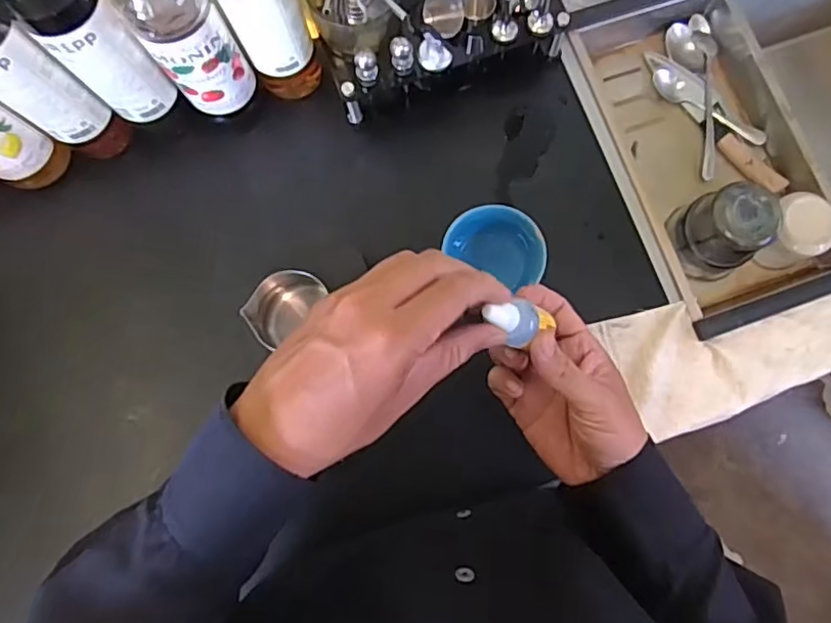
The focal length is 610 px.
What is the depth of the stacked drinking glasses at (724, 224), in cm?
62.3
